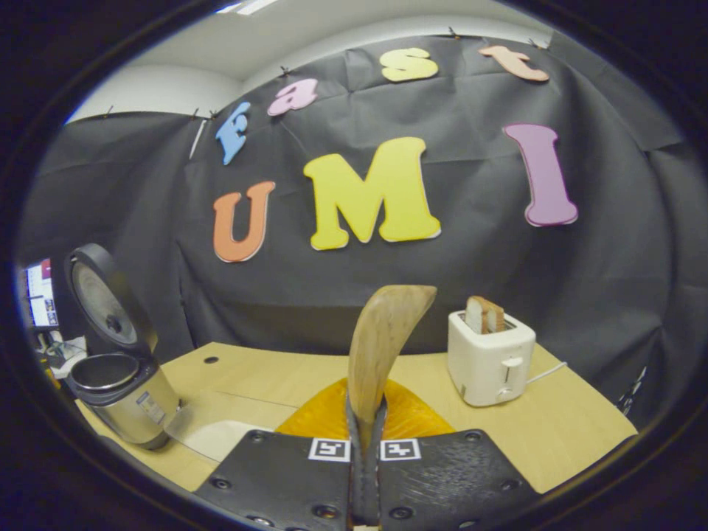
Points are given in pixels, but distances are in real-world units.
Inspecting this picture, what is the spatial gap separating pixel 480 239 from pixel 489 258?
5.4 cm

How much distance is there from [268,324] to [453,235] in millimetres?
664

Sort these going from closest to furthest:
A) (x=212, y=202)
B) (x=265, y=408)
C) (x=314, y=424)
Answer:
(x=314, y=424)
(x=265, y=408)
(x=212, y=202)

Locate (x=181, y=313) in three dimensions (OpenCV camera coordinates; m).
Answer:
(-0.874, 0.248, 0.965)

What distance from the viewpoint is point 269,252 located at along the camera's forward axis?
0.766 metres

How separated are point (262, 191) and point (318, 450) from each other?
0.884m

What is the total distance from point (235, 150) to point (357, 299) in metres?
0.917

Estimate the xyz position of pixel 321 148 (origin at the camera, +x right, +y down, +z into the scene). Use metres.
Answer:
(-0.105, -0.422, 0.682)

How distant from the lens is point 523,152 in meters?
0.415

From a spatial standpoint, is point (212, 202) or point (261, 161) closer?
point (261, 161)

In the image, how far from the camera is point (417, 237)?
0.560 metres

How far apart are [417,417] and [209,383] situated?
2.162 feet

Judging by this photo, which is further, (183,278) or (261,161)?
(183,278)

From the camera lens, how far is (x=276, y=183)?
2.514 ft

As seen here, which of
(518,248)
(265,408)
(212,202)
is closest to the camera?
(265,408)

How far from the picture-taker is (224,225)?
2.876 ft

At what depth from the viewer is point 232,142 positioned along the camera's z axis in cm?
89.2

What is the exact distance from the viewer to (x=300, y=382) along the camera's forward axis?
523 mm

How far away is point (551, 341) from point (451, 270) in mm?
368

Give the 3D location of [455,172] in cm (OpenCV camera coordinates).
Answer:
(23.7, -25.9, 50.7)

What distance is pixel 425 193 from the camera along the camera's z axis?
1.787 feet

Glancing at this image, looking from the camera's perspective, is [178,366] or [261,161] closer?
[178,366]

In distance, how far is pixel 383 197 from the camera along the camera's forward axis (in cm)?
59.4
